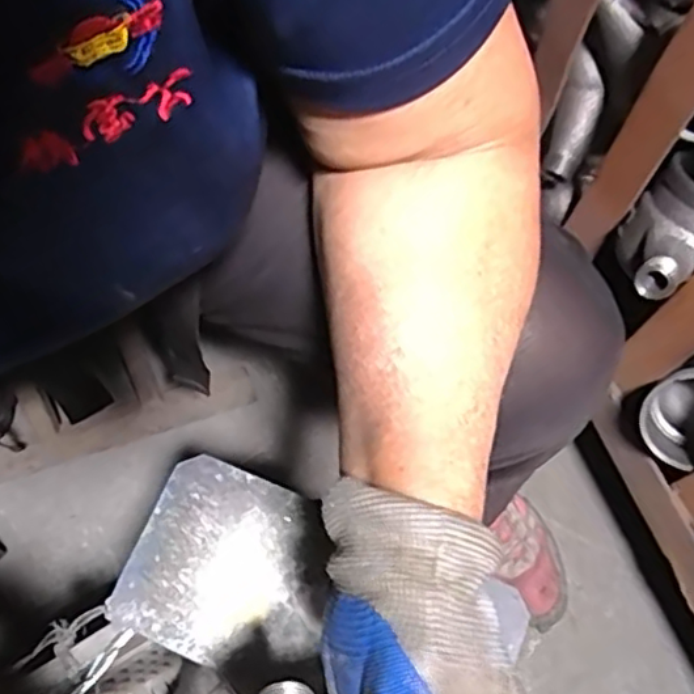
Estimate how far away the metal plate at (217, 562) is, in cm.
47.1
